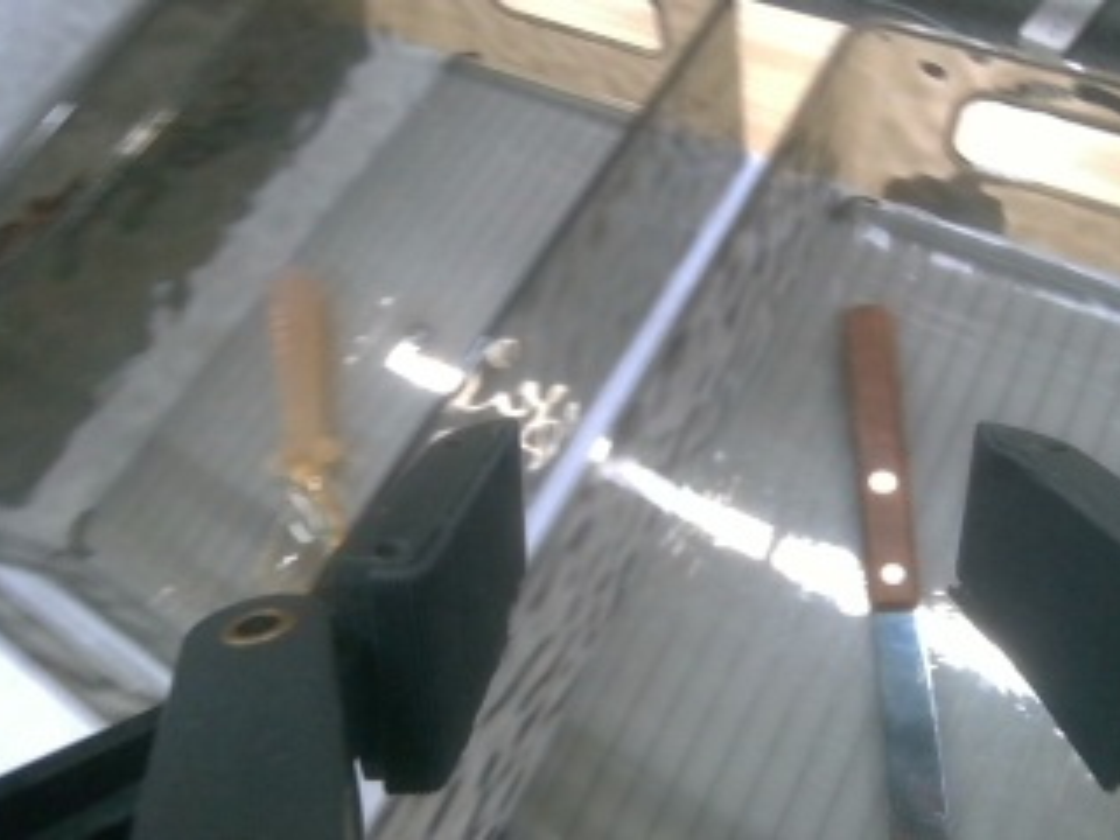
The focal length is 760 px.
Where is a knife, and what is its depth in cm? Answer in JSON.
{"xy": [869, 330], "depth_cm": 25.5}
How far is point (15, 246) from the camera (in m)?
0.250
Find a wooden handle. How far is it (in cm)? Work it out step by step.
Pixel: (873, 383)
Endpoints: (864, 309), (896, 609)
Size in pixels = sqrt((896 - 864)^2 + (609 - 309)^2) = 302 px
Physical size: about 9.8 cm
Depth = focal length * physical size / size in pixels = 760 * 9.8 / 302 = 24.7 cm
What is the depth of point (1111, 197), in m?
0.231
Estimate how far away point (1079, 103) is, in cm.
21.0
